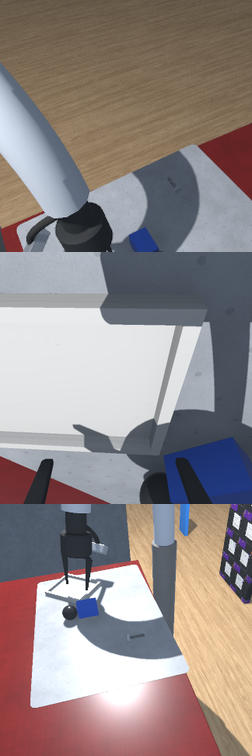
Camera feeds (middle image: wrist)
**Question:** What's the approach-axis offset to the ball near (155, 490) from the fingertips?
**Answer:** Close to 0.03m.

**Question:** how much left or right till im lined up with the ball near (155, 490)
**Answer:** For the ball near (155, 490): 0.04m right.

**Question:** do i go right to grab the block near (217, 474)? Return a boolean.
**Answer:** true

